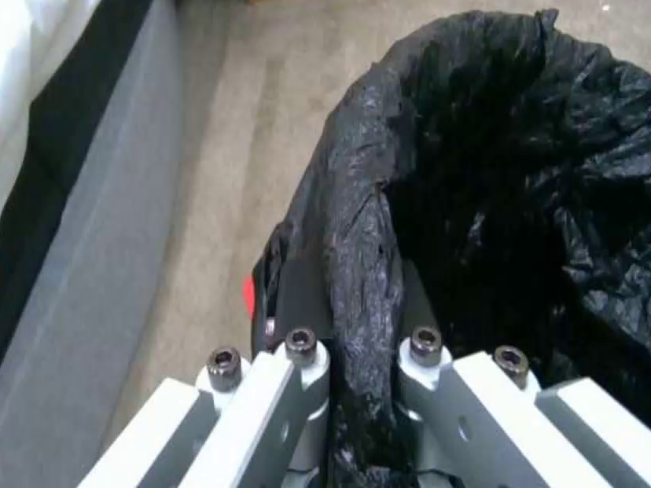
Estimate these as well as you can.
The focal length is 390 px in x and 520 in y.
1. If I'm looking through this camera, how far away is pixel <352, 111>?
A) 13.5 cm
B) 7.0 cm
A
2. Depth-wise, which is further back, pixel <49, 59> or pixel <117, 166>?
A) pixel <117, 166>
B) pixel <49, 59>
A
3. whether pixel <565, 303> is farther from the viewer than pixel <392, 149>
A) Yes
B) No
A
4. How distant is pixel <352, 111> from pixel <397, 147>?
1.8 cm
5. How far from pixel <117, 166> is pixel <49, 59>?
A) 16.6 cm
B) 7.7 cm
A
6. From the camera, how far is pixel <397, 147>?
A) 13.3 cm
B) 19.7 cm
A
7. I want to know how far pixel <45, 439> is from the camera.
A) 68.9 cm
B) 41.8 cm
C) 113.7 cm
B
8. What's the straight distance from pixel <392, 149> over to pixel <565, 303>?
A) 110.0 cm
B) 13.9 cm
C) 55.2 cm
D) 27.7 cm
B
